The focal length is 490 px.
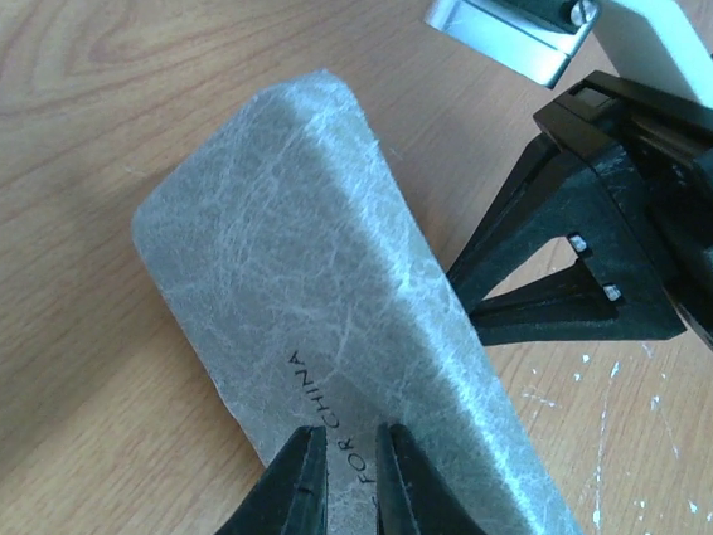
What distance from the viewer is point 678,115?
0.124 meters

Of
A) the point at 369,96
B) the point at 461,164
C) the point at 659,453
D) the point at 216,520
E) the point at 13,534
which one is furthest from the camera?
the point at 659,453

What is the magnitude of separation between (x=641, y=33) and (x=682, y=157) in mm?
33

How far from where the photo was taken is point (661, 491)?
0.253 meters

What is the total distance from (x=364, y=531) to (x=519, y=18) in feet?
0.430

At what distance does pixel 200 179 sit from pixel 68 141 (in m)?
0.064

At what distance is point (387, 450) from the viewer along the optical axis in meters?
0.080

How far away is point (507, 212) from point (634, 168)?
0.130 feet

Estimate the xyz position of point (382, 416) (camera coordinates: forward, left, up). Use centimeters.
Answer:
(9.9, -0.5, -3.0)

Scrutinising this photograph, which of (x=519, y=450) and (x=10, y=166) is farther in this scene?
(x=10, y=166)

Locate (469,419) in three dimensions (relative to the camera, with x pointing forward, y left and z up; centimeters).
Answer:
(9.2, -2.1, -2.8)

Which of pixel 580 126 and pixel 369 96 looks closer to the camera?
pixel 580 126

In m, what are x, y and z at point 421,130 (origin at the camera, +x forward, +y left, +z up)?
(0.217, -0.028, 0.060)

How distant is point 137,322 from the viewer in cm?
13.7

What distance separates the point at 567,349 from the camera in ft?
0.779

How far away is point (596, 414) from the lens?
0.238 meters

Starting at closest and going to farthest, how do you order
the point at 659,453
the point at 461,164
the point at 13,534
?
the point at 13,534 < the point at 461,164 < the point at 659,453

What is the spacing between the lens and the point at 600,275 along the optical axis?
0.487 ft

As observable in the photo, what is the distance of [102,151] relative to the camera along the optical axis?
14.2cm

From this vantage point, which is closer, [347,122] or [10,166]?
[347,122]

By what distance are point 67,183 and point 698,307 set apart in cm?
17.8

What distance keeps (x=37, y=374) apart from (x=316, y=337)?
76mm

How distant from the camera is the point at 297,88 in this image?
87 millimetres
